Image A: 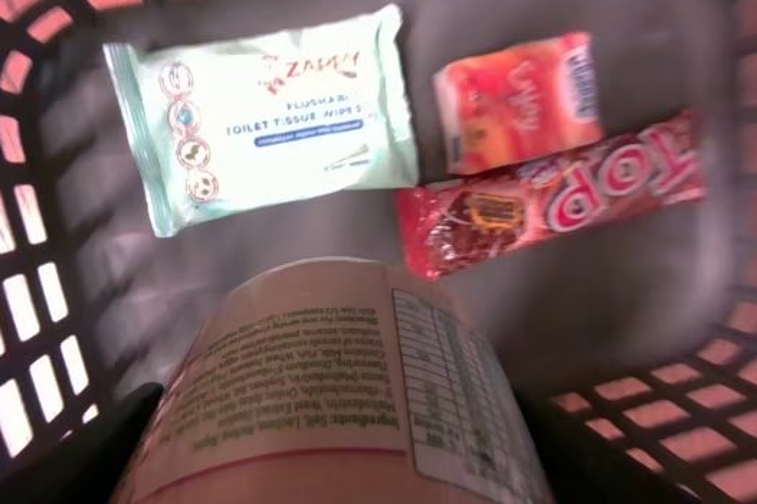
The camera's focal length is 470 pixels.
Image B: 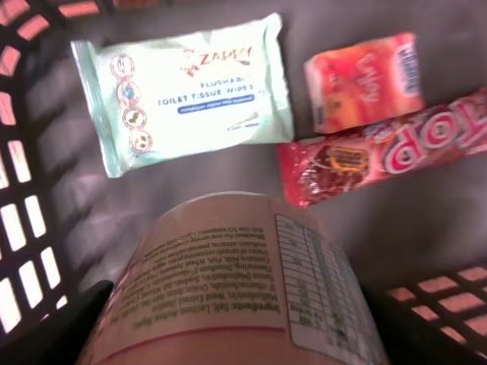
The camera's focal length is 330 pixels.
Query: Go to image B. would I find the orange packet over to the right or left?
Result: right
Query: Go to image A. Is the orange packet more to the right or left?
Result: right
